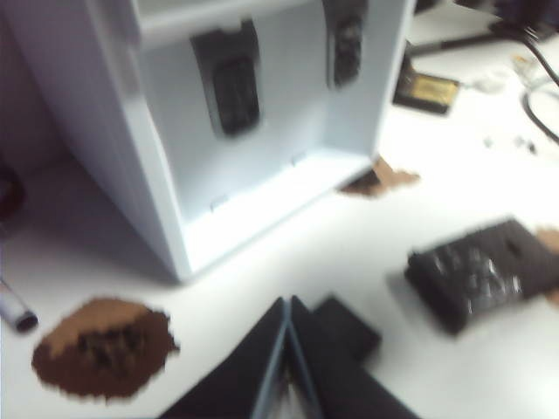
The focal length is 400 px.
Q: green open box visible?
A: no
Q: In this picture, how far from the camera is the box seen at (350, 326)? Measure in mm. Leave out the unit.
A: 293
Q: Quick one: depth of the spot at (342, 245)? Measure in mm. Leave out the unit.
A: 372
